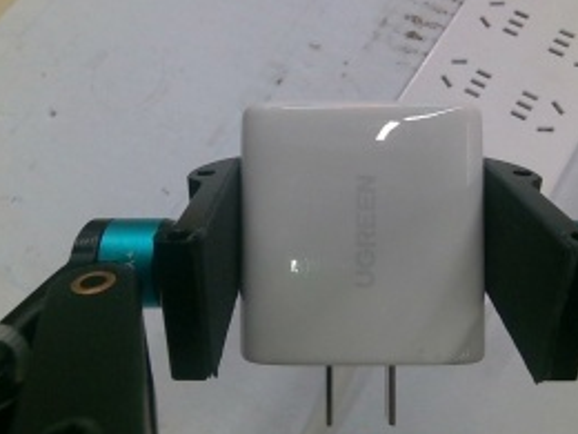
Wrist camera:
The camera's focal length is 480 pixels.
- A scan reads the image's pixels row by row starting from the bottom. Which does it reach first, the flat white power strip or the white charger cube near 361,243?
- The white charger cube.
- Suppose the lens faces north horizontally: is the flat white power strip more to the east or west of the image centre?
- East.
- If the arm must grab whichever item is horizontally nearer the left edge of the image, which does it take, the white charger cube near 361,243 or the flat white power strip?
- The white charger cube.
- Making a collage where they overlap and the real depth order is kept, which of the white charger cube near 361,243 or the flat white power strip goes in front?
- The white charger cube.
